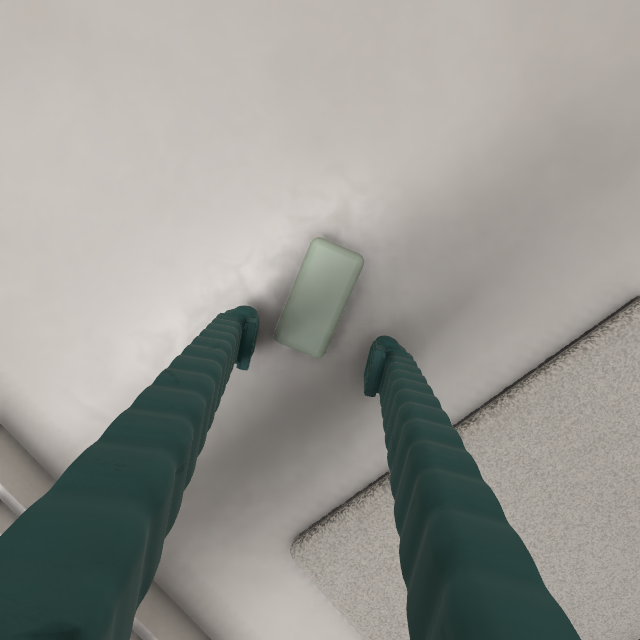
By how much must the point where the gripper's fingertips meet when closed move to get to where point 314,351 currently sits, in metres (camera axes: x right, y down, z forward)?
(0.002, 0.002, 0.009)

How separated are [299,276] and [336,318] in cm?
4.8

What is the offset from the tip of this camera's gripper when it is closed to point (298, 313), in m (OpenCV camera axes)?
(-0.012, -0.031, 0.004)

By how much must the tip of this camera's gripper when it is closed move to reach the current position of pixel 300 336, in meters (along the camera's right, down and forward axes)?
(-0.010, -0.011, 0.007)

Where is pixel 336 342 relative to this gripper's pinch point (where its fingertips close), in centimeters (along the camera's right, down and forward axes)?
(2.2, -0.4, 3.2)

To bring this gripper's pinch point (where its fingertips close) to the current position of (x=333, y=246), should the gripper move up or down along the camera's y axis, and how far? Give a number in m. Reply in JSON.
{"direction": "up", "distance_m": 0.087}

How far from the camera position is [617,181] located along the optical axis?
0.311 meters

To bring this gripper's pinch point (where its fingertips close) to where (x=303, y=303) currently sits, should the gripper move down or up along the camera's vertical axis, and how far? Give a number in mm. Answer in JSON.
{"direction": "up", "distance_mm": 39}

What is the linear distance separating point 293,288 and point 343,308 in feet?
0.152

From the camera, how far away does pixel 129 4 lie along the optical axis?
290 mm

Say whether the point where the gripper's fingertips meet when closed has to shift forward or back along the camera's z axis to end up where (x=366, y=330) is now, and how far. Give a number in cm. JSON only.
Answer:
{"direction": "forward", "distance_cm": 3.0}

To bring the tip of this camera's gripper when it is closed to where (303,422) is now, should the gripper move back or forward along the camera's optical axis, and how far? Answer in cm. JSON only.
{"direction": "forward", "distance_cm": 4.5}

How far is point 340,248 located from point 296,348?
0.094 meters

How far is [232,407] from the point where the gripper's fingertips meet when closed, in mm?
107

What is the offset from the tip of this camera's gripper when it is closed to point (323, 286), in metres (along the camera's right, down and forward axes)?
(0.010, -0.054, 0.000)

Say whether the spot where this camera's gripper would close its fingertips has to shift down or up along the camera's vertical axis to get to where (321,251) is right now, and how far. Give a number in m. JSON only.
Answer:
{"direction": "up", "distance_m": 0.082}

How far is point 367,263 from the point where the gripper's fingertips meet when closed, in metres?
0.093

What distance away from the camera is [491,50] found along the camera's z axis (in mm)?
295

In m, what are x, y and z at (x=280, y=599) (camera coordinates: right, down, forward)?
(-0.042, 0.296, 0.377)

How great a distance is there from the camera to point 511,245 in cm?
32.0
